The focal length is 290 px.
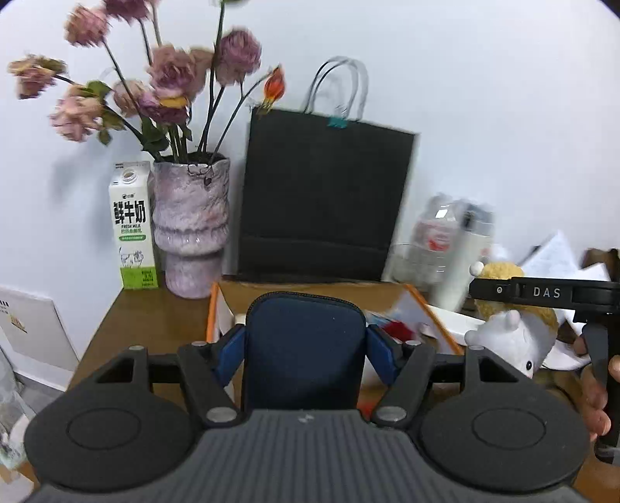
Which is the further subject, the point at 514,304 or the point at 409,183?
the point at 409,183

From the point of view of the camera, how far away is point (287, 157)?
0.402m

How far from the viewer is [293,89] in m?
0.436

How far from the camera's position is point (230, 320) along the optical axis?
432 millimetres

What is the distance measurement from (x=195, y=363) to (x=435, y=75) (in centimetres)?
59.5

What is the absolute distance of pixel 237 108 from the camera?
0.416 m

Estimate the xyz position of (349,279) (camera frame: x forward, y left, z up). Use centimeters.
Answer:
(49.6, -7.2, -3.6)

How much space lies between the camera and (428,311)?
16.85 inches

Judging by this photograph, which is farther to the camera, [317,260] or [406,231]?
[406,231]

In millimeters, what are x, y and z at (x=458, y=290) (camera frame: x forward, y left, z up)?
(499, -290, -60)

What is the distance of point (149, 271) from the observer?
47.0cm

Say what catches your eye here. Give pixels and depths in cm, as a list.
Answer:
- brown table (143, 321): 41.0 cm
- dark blue pouch (303, 348): 12.8 cm
- milk carton (131, 228): 42.3 cm

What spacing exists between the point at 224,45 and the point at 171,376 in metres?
0.330

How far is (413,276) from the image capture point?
0.583 m

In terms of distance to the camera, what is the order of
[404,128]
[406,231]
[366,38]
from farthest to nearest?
[406,231] > [404,128] > [366,38]

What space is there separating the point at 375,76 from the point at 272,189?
0.937ft

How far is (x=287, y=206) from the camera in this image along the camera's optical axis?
434 millimetres

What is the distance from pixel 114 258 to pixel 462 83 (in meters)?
0.834
